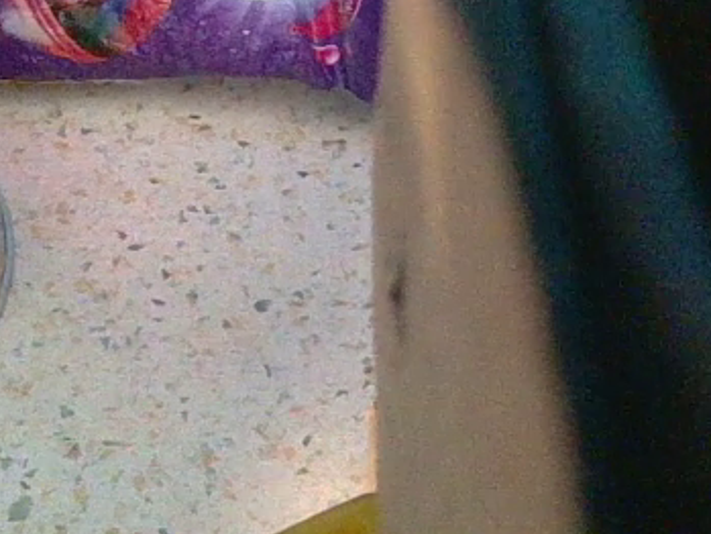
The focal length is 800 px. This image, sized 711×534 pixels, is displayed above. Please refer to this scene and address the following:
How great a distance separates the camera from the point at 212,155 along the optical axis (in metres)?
0.19

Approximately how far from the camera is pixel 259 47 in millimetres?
178

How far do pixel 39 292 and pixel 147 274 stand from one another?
0.02m

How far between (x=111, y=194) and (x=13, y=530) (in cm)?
7.4

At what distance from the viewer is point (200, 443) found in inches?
6.65

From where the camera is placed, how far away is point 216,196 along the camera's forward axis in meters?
0.19

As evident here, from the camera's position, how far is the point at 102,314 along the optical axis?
178 mm

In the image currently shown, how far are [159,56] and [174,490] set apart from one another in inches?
3.70

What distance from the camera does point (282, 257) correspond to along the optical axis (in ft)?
0.60

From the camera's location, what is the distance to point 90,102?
0.643ft

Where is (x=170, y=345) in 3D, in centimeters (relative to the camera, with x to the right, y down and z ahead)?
(-4.0, 1.7, 17.6)

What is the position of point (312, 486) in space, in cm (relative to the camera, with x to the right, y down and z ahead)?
(-0.9, 4.5, 16.6)

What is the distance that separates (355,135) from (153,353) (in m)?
0.07

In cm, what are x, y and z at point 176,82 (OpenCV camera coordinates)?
(-4.4, -4.5, 19.8)

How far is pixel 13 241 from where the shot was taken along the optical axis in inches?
7.20

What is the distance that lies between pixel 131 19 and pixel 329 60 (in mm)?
44

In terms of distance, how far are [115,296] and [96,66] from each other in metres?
0.05

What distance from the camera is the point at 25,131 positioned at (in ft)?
0.63
